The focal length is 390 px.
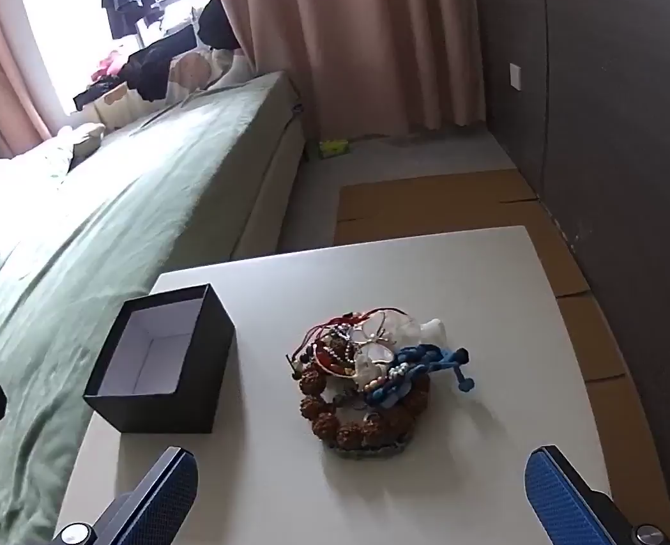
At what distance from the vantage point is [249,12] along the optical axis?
51.77 inches

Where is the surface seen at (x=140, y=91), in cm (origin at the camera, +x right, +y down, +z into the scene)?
(-93.0, -90.6, 159.9)

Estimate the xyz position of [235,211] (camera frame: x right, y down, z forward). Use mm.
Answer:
(-213, -134, 826)

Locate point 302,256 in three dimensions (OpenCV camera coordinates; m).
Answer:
(-0.036, -0.018, 0.432)

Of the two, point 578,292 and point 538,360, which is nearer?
point 538,360

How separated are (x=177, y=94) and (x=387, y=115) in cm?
96.7

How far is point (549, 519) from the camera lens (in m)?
0.073

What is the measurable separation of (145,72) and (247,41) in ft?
1.819

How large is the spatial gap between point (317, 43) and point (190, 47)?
0.636 metres

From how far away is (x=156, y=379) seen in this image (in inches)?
13.39

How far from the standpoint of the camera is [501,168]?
4.456 ft

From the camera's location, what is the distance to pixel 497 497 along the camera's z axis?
0.196 metres

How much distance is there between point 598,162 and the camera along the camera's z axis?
717 mm

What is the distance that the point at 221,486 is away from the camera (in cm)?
24.6

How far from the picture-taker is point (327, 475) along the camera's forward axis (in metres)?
0.239

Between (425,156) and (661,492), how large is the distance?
139.9 centimetres

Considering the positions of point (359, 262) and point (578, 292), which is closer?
point (359, 262)

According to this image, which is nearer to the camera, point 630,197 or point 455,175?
point 630,197

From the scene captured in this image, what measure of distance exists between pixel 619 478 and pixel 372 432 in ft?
1.962

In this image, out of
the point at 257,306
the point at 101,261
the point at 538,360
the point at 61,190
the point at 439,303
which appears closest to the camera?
the point at 538,360

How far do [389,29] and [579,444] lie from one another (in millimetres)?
1555

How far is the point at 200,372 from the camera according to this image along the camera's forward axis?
291 mm

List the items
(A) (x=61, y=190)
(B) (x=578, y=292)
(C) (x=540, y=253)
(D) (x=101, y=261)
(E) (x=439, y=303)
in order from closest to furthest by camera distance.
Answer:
(E) (x=439, y=303) < (D) (x=101, y=261) < (B) (x=578, y=292) < (C) (x=540, y=253) < (A) (x=61, y=190)
